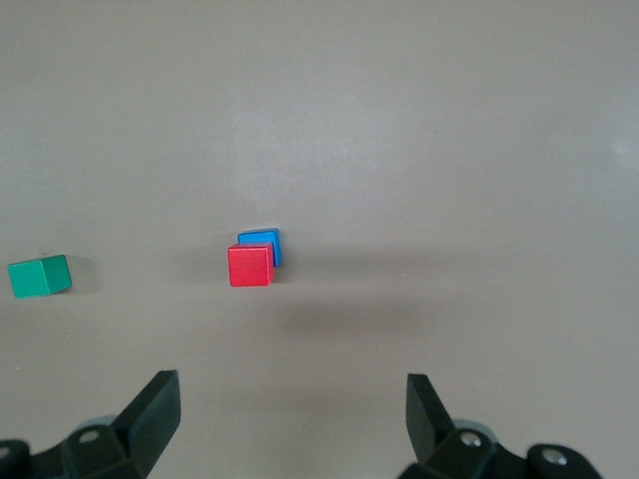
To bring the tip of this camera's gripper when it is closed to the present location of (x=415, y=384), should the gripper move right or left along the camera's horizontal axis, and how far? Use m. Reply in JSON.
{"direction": "right", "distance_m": 0.044}

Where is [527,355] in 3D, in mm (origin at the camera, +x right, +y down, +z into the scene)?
(313, 175, 585)

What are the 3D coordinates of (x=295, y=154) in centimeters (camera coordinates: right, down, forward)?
(-3.9, -12.4, 55.0)

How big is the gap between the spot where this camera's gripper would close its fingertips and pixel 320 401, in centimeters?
47.2

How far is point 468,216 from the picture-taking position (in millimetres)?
559

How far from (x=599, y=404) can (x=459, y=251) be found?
0.331 meters

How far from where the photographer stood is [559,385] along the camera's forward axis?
1.937ft

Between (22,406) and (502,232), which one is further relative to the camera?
(22,406)

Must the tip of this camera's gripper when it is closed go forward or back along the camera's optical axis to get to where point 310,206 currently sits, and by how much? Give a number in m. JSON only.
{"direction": "forward", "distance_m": 0.395}

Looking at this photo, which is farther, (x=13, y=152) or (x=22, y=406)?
(x=22, y=406)

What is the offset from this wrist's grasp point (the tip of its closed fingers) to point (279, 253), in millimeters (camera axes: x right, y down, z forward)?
(-49, -42, 378)

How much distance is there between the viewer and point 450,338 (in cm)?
58.3

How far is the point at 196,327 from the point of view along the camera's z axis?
22.98 inches

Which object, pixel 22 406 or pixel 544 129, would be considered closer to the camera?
pixel 544 129

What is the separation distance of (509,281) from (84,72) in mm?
681

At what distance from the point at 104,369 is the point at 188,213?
28.1 centimetres

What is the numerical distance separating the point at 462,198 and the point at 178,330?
46.6cm

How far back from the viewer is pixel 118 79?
0.538 metres

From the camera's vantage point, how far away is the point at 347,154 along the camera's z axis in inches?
21.62

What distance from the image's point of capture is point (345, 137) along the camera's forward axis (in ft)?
1.791

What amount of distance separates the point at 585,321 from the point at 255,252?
0.503 meters

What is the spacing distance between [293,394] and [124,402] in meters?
0.265

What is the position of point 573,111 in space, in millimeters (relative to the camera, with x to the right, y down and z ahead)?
(354, -183, 539)

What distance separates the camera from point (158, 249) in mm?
569

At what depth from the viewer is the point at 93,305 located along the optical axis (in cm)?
58.0
